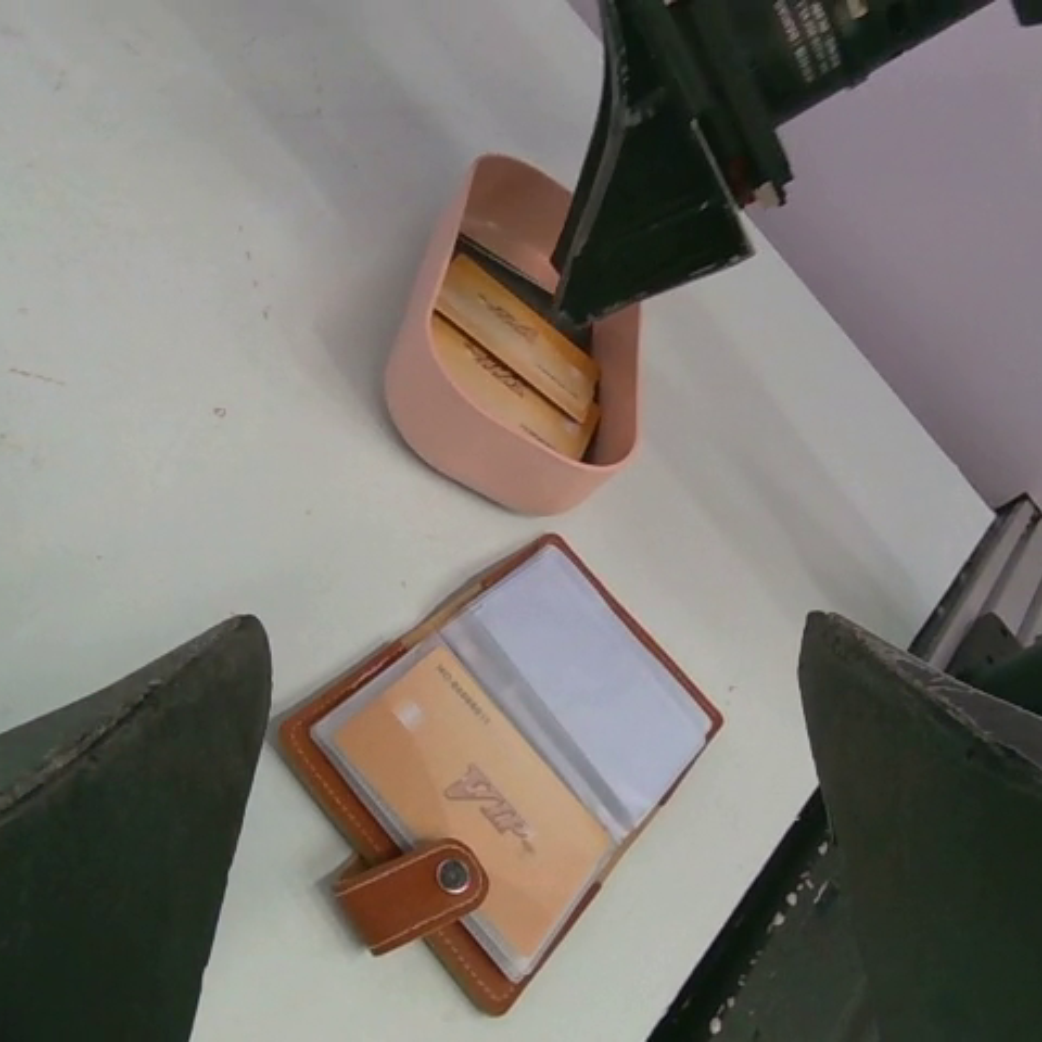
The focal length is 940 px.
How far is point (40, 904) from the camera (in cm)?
8.1
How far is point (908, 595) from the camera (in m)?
0.540
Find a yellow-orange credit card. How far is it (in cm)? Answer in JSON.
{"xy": [459, 776], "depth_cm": 28.6}
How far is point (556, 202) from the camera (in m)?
0.469
